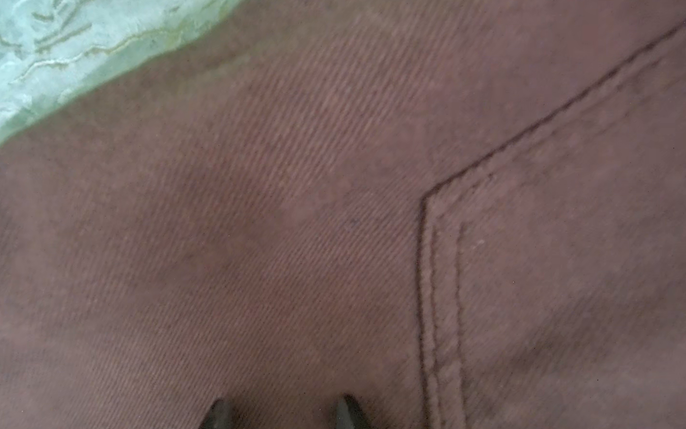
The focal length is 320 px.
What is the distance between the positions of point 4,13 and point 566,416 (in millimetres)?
211

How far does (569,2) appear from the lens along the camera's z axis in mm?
90

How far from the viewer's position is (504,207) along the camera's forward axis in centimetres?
9.4

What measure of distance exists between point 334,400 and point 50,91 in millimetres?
134

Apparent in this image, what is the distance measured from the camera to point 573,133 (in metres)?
0.093

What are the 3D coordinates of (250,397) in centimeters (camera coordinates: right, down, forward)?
(-2.9, 5.4, 9.6)

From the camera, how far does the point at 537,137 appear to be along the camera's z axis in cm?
9.2

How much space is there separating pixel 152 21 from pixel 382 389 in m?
0.131

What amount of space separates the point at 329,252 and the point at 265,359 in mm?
37

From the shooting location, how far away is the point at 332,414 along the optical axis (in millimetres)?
99

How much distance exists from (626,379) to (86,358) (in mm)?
154

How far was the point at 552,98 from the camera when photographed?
0.303 ft

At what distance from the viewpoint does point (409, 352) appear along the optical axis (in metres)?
0.100

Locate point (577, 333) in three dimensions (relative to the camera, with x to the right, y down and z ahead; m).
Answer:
(0.060, 0.030, 0.097)

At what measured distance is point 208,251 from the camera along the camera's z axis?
0.314 feet

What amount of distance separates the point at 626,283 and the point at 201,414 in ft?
0.404

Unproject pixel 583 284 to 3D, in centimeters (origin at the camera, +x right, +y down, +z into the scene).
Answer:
(6.0, 1.7, 9.6)

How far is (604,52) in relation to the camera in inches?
3.67
